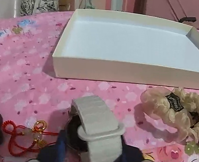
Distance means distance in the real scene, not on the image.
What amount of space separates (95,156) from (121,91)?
114 mm

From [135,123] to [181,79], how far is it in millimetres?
94

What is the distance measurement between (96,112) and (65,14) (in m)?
0.387

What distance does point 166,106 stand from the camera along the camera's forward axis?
0.466 feet

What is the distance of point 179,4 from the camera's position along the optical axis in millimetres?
1009

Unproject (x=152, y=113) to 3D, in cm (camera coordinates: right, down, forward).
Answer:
(5.9, 3.4, 16.4)

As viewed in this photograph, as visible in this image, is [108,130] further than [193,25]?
No

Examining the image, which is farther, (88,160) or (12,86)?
(12,86)

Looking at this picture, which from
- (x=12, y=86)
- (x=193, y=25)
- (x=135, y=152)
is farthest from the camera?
(x=193, y=25)

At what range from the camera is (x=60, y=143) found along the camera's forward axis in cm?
9.4

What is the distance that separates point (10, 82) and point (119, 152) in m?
0.171

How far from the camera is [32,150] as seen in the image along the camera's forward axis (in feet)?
0.403

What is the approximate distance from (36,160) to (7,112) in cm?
10.5

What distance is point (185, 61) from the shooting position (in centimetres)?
27.1

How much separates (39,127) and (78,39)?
0.194 metres

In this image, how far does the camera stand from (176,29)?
37.7cm

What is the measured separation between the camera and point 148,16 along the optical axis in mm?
360

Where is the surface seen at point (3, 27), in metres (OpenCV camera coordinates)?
(-0.244, -0.146, 0.336)

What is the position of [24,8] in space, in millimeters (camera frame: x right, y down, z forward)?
(-368, -376, 667)

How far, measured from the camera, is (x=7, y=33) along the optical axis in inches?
11.46

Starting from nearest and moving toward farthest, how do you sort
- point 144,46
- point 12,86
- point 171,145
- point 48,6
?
point 171,145
point 12,86
point 144,46
point 48,6

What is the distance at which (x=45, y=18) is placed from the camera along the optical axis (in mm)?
377
